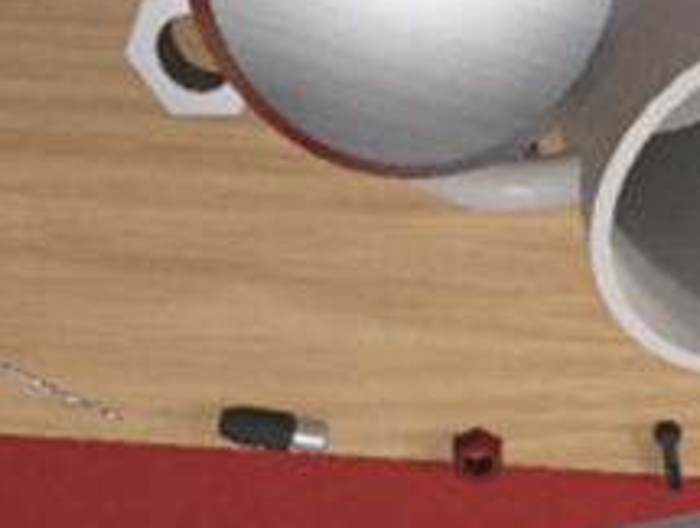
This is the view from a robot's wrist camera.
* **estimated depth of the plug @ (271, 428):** 29.9cm
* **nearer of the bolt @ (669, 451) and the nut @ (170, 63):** the nut
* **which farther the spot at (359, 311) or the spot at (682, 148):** the spot at (359, 311)
